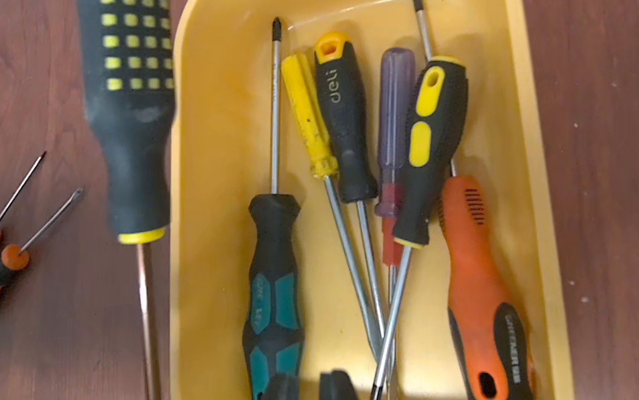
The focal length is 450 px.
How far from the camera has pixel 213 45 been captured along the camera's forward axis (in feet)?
0.804

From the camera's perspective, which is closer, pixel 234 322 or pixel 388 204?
pixel 388 204

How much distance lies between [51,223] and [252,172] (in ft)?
0.608

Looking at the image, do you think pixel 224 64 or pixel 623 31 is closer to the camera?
pixel 623 31

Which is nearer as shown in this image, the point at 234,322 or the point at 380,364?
the point at 380,364

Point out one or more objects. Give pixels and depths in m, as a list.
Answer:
- large screwdriver (129, 61): 0.116 m
- yellow storage box (527, 112): 0.161 m

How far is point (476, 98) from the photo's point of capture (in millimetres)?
226

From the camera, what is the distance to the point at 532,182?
160mm

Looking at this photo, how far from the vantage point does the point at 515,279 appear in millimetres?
209

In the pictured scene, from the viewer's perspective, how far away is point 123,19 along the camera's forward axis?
11.3cm

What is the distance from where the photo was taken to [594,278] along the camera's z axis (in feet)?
0.691

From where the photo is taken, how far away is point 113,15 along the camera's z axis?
0.113 meters

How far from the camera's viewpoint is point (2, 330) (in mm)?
358

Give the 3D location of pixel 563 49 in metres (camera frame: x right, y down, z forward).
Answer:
(0.121, -0.070, 0.218)

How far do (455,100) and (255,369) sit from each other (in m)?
0.156

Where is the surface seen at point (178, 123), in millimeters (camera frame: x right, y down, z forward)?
(-72, -37, 226)

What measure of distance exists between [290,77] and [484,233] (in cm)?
12.9

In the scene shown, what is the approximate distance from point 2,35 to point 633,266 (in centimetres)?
49.8
